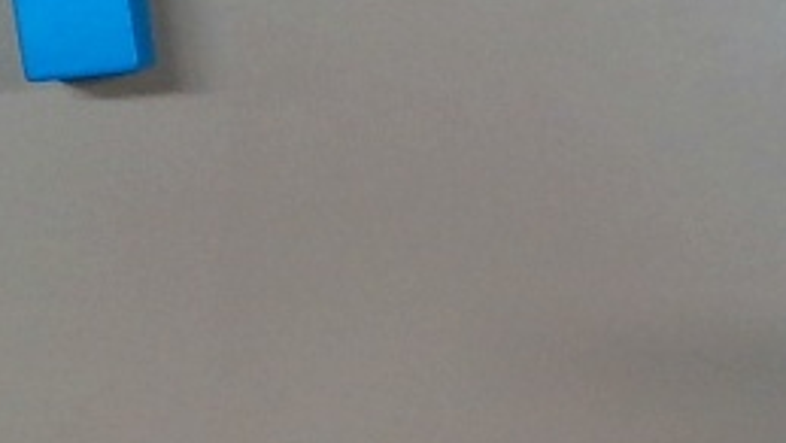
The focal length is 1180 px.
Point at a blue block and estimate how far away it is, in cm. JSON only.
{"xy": [83, 25], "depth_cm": 48.6}
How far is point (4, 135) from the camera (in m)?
0.544
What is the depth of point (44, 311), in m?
0.564
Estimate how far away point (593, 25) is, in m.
0.540
